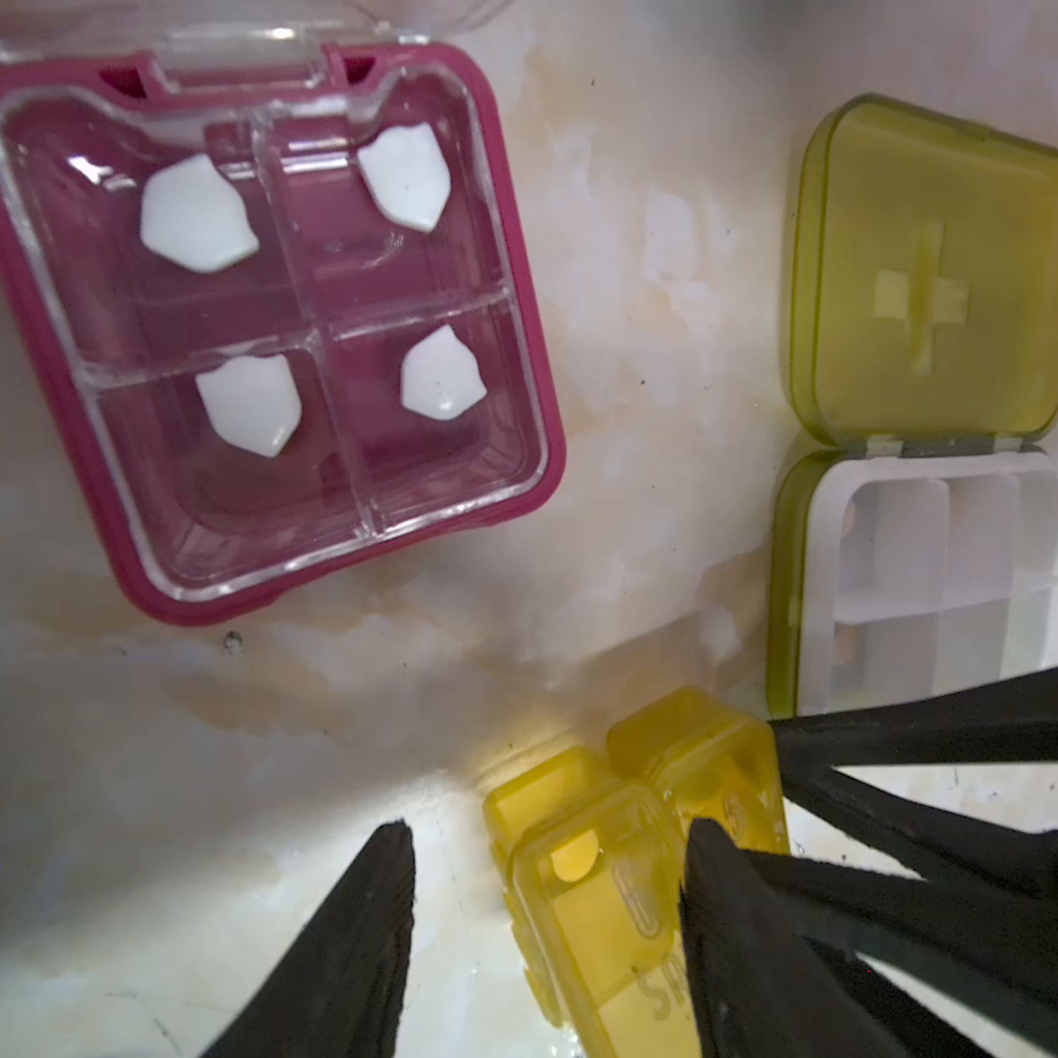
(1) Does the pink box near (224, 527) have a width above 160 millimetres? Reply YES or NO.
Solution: NO
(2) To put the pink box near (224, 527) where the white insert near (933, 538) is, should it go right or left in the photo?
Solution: right
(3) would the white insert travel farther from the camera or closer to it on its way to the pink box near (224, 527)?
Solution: closer
